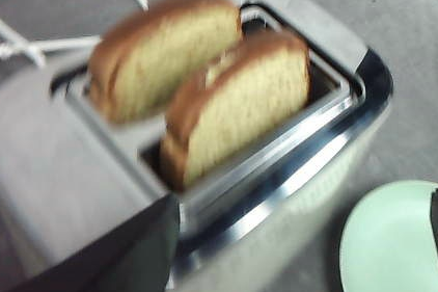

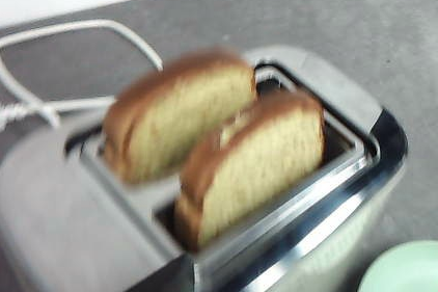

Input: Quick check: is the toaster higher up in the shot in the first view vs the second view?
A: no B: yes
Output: B
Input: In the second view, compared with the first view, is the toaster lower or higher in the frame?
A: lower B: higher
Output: A
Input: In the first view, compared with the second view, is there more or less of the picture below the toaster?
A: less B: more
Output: B
